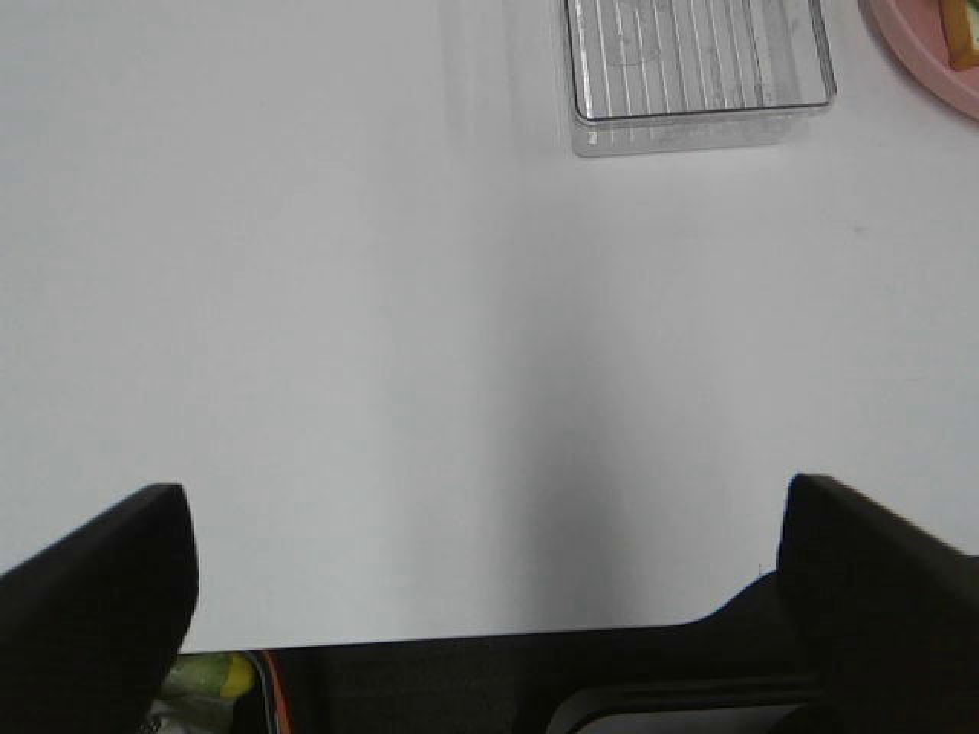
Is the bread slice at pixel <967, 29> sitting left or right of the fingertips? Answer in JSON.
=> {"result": "right"}
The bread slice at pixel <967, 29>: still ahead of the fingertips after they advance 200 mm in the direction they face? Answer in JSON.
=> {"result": true}
